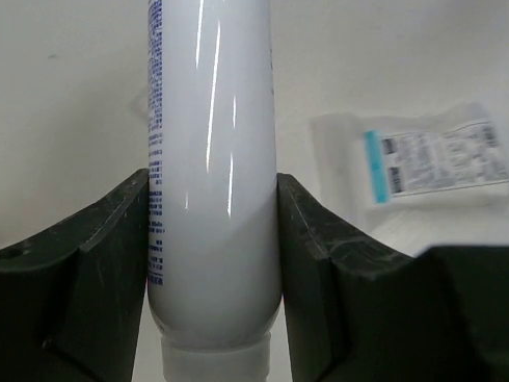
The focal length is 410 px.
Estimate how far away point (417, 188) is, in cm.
33.9
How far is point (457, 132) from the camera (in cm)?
34.2
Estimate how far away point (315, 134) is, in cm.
38.9
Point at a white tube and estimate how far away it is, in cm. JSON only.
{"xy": [214, 272], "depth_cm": 11.4}
